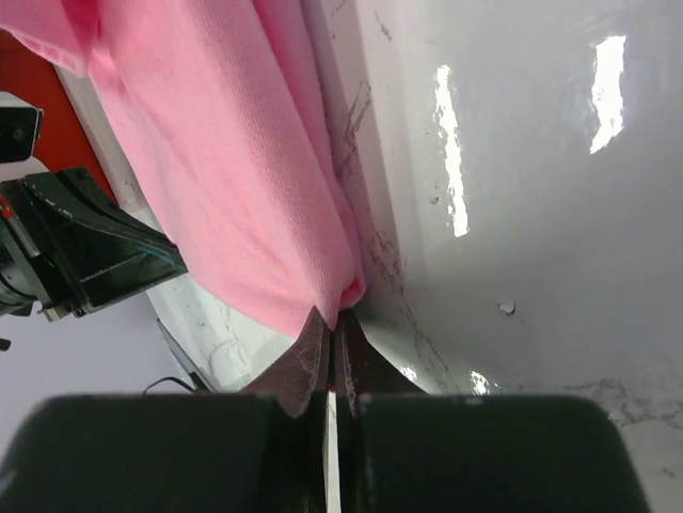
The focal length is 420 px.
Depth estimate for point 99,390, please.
Roughly 82.5 cm from the viewpoint.
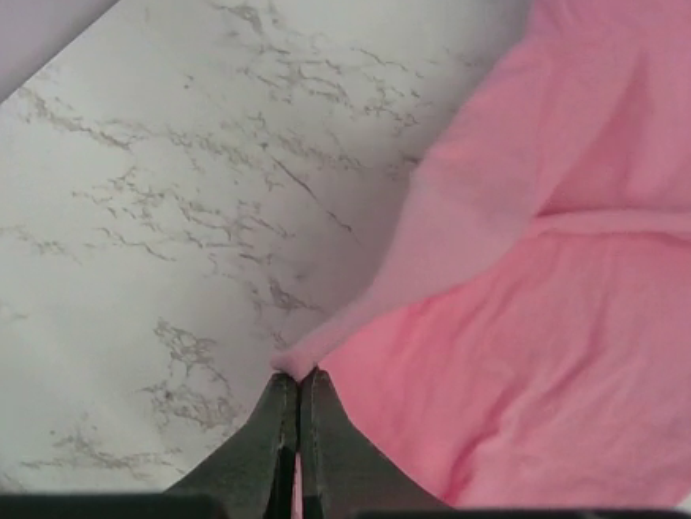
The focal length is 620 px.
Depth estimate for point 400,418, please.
Roughly 43.3 cm from the viewpoint.
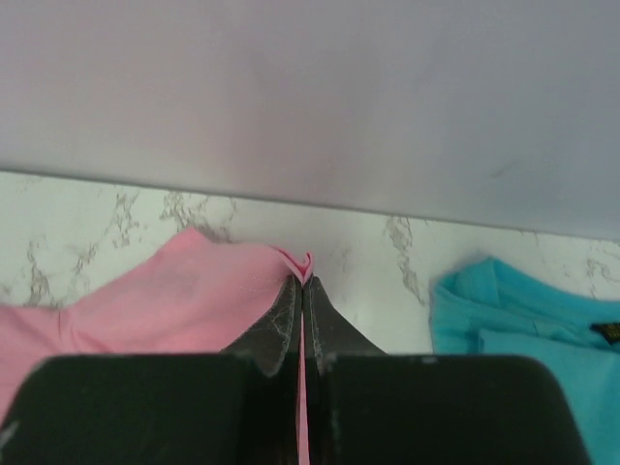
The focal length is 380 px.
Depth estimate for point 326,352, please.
Roughly 7.7 cm from the viewpoint.
